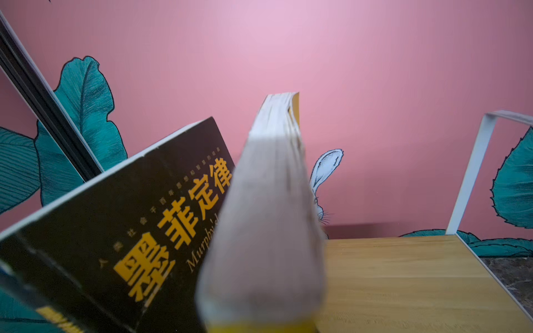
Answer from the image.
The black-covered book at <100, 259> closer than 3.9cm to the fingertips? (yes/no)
No
